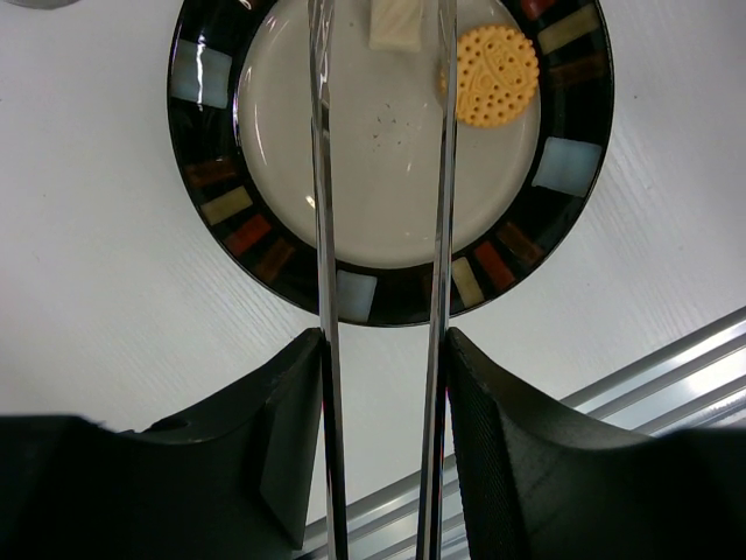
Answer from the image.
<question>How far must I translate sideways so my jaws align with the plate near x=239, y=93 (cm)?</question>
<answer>Left: 7.5 centimeters</answer>
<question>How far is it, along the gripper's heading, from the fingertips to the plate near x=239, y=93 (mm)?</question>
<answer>~145 millimeters</answer>
